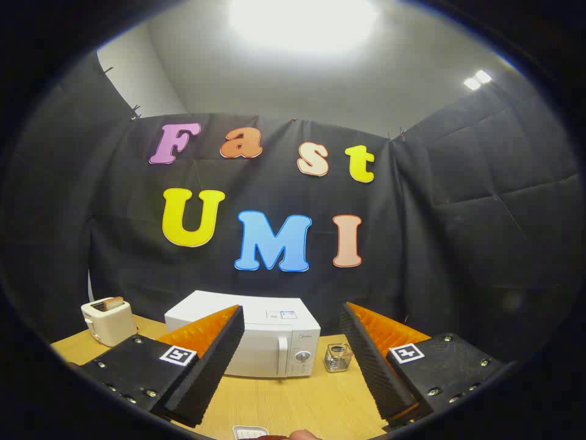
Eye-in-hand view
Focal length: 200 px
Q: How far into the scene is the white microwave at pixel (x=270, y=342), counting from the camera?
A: 39.0 cm.
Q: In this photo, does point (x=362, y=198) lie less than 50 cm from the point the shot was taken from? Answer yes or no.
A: No.
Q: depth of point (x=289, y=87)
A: 168.3 cm.
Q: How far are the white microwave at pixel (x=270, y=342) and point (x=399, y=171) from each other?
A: 118.0 cm.
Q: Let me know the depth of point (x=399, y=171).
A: 106.1 cm.
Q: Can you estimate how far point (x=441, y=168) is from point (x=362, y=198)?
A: 47.5 cm.
